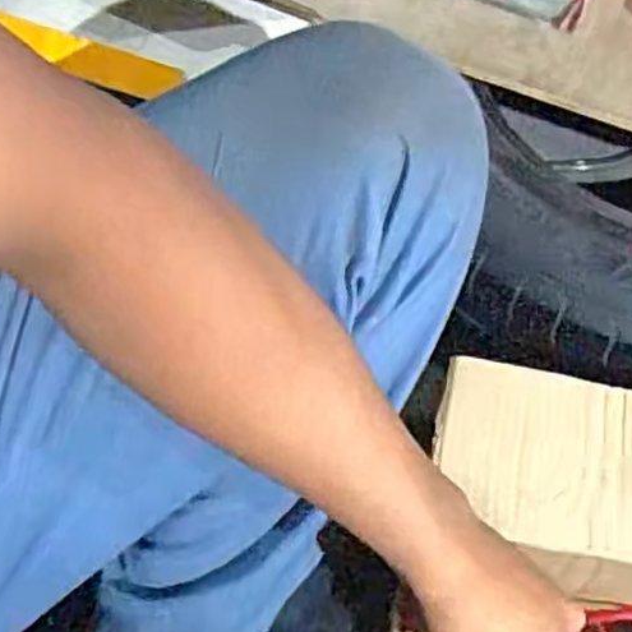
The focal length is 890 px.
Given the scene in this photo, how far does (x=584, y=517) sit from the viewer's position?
1.688 feet

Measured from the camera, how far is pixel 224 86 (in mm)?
396

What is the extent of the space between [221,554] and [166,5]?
39.0 cm

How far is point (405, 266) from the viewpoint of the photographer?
417 mm

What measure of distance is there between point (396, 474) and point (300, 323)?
8.0 cm

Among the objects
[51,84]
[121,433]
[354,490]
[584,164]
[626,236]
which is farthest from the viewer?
[584,164]

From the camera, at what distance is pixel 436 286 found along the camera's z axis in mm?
438

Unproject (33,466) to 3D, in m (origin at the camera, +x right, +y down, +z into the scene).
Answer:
(-0.137, 0.072, 0.459)

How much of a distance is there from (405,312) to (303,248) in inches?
2.62

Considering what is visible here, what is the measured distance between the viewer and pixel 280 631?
605 millimetres

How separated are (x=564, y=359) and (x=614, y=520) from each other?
11.7 cm

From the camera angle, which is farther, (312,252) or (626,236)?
(626,236)

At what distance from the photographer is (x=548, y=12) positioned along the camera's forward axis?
2.140ft

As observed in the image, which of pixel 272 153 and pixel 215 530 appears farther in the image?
pixel 215 530

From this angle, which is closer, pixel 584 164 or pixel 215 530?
pixel 215 530

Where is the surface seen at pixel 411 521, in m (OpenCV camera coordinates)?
(0.042, 0.088, 0.394)

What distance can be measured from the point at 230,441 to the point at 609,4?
19.20 inches

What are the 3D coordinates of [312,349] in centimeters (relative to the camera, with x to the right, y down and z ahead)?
(-0.1, 1.3, 36.4)

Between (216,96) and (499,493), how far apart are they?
282mm

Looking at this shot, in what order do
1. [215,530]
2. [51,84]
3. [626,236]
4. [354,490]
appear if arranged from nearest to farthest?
[51,84] → [354,490] → [215,530] → [626,236]

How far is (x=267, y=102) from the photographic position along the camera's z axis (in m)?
0.390

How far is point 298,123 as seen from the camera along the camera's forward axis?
1.267ft

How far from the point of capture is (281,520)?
53.2 cm
